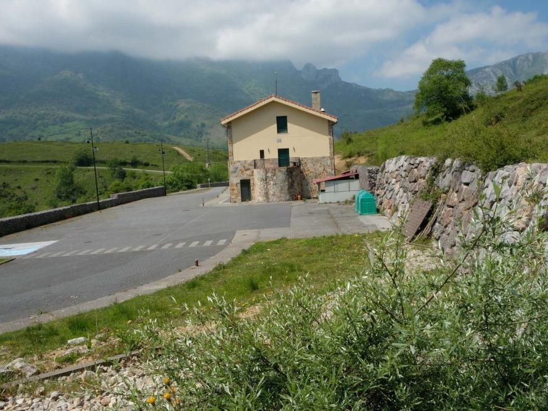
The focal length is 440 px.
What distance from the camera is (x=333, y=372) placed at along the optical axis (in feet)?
7.77

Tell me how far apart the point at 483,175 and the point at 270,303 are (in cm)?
772

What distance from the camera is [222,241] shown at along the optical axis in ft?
56.5

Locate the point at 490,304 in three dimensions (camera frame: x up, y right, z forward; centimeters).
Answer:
(-57, 124, 248)

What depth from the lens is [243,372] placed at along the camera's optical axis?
276 cm

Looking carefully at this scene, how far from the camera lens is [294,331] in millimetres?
3007

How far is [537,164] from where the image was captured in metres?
7.19

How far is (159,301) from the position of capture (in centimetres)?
897

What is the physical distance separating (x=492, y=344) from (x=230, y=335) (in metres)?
1.64

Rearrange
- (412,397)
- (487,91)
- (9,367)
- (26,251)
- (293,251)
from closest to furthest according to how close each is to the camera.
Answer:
(412,397)
(9,367)
(293,251)
(26,251)
(487,91)

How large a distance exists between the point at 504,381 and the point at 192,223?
864 inches

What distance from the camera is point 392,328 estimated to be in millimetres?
2603

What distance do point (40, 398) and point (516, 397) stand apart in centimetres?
543

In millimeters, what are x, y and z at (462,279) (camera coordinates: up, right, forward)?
(-451, 1150, 2636)

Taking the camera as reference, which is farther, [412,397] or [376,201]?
[376,201]

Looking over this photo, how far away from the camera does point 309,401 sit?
2.31 m

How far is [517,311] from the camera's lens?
2.62m

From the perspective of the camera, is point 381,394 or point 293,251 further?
point 293,251

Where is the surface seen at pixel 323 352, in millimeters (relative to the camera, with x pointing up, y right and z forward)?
(-900, 303, 2671)

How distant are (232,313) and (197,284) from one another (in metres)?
7.40

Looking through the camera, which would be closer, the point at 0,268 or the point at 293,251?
the point at 293,251

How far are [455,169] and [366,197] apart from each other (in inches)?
377

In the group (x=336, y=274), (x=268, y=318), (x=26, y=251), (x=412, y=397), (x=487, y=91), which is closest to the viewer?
(x=412, y=397)
